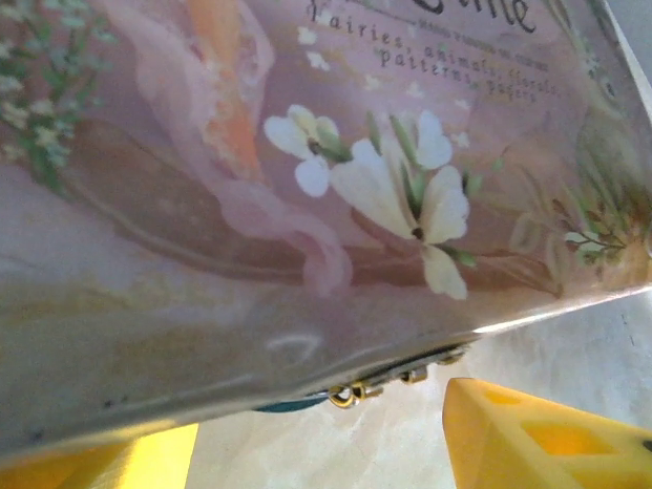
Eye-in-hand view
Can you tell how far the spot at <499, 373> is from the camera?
Depth: 19.1 cm.
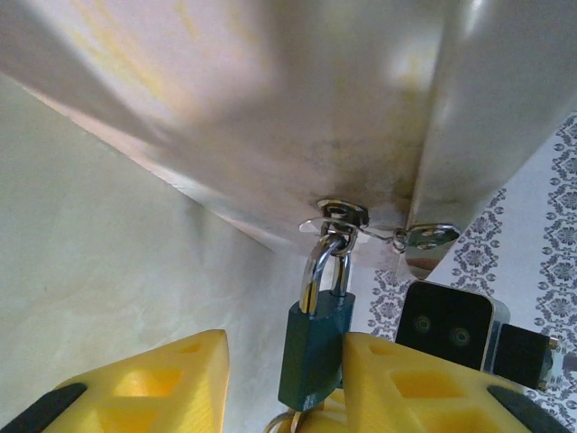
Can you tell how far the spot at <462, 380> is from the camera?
Depth: 6.6 cm.
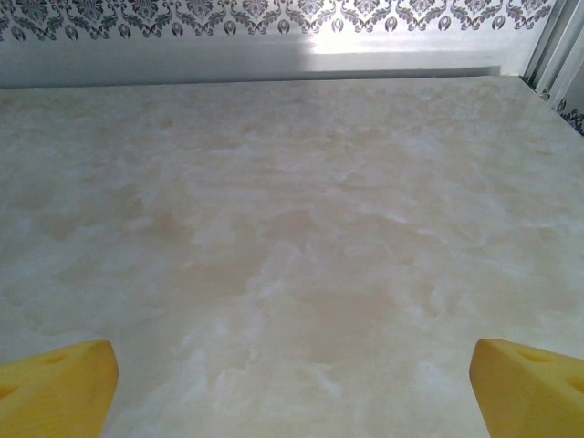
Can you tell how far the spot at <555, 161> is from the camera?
Depth: 28.6 cm.
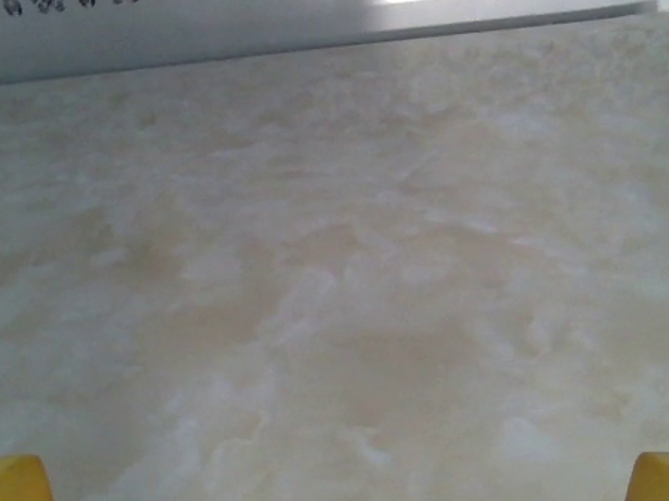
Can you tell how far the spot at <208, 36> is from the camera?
Depth: 47.0 cm.
